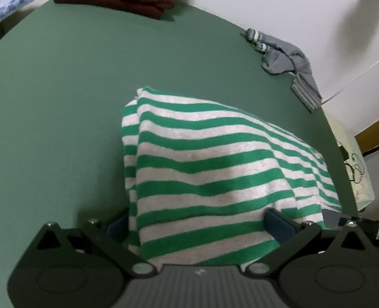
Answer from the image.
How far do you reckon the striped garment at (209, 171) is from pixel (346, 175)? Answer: 443 millimeters.
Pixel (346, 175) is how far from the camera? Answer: 382 millimeters.
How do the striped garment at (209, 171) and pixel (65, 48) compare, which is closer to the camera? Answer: The striped garment at (209, 171).
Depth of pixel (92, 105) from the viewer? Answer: 186 millimeters.
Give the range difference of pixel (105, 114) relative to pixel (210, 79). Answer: -105 millimeters.
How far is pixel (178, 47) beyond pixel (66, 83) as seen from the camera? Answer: 121 millimeters.
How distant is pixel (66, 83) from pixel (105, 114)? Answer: 67 millimeters.
